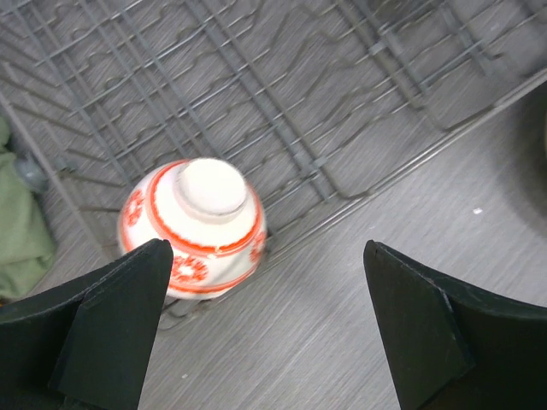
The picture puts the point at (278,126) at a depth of 312 mm.
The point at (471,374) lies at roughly 71 mm from the camera.
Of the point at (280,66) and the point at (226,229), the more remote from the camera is the point at (280,66).
